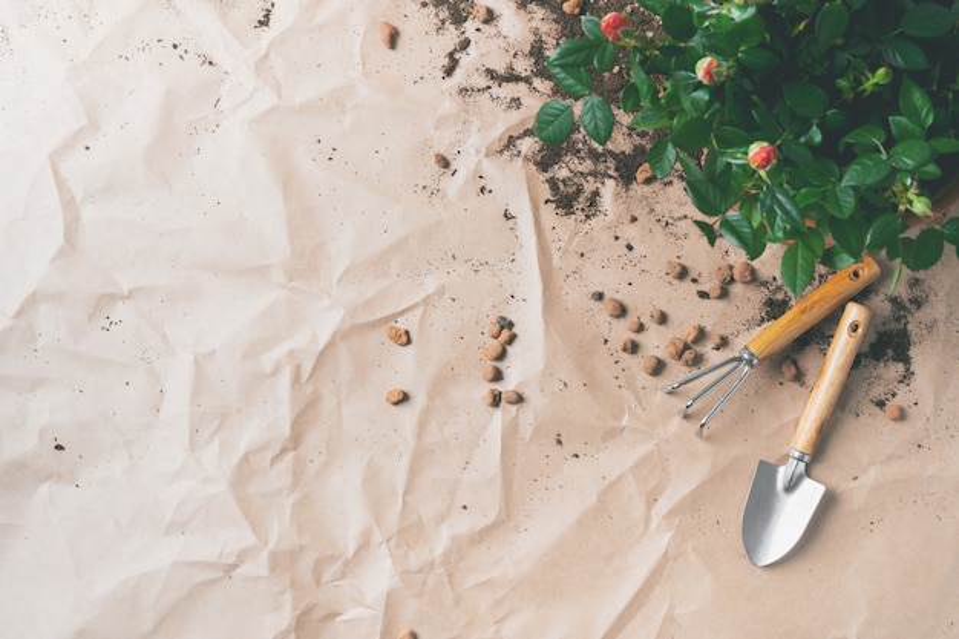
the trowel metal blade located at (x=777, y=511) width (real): 5.0 centimeters
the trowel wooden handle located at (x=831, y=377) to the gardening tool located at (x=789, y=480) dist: 8.4 centimeters
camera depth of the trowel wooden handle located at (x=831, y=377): 113.7 centimeters
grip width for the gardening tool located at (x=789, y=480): 5.0 centimeters
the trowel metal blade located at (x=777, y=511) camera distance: 115.0 centimeters
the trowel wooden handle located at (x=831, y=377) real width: 2.0 centimeters
